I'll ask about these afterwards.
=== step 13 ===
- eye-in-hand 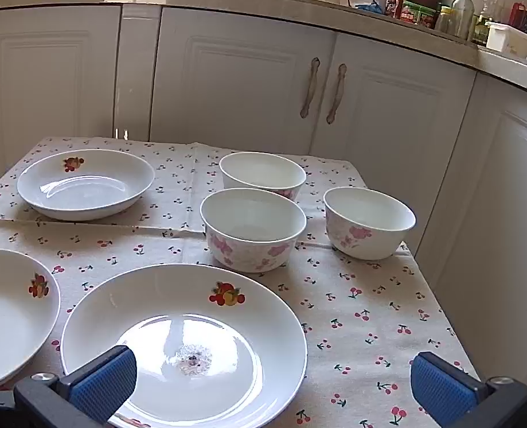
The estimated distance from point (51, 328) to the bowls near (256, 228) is 255 millimetres.
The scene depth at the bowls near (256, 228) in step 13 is 479 millimetres.
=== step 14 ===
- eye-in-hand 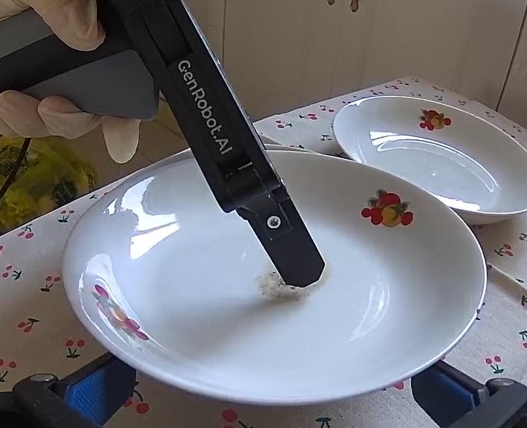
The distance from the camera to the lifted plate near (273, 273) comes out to 168 millimetres.
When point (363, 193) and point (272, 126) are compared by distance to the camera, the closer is point (363, 193).
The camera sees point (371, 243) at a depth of 179 millimetres.
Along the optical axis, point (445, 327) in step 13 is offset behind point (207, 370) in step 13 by 90 millimetres.
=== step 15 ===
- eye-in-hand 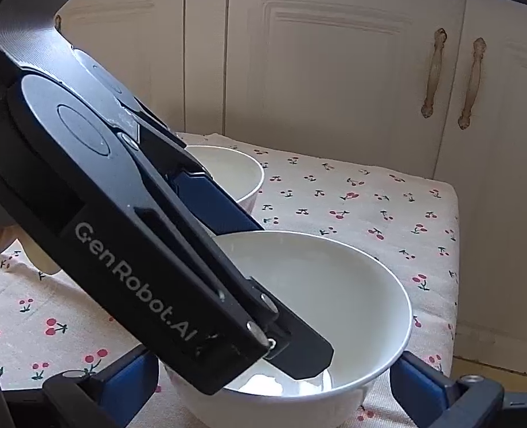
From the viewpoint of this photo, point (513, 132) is 572 millimetres away.
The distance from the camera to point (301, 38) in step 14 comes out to 944 millimetres.
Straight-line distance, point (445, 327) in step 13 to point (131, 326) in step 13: 301 millimetres.
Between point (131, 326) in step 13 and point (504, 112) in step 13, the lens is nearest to point (131, 326) in step 13.
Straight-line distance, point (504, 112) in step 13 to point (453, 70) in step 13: 174 millimetres.
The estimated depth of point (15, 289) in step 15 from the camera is 259 millimetres.
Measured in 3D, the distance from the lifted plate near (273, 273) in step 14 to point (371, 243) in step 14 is 45 millimetres.
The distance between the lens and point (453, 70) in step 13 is 941 millimetres.
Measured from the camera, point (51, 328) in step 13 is 286 millimetres away.
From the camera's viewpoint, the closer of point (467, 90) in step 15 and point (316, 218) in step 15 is point (316, 218) in step 15.
